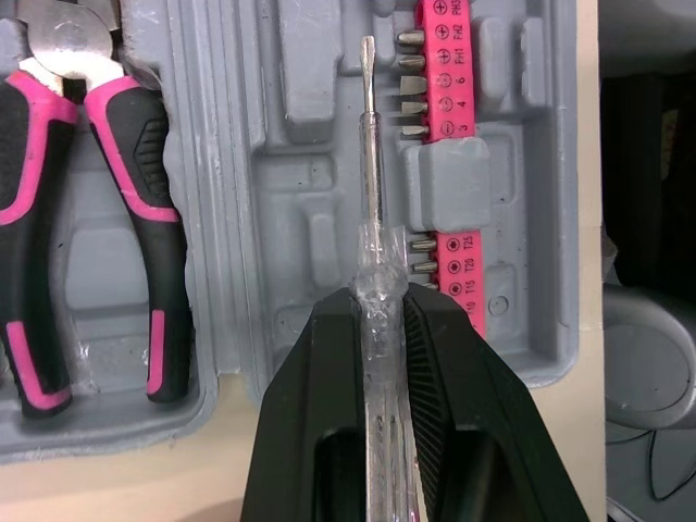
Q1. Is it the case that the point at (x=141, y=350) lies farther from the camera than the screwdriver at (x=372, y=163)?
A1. yep

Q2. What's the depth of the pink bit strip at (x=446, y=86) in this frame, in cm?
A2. roughly 14.7cm

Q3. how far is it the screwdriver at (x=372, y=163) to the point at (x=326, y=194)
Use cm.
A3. roughly 4.5cm

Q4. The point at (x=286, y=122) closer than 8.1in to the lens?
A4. yep

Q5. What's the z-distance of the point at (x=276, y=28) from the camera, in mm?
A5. roughly 140mm

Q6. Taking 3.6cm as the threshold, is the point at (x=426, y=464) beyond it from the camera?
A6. yep

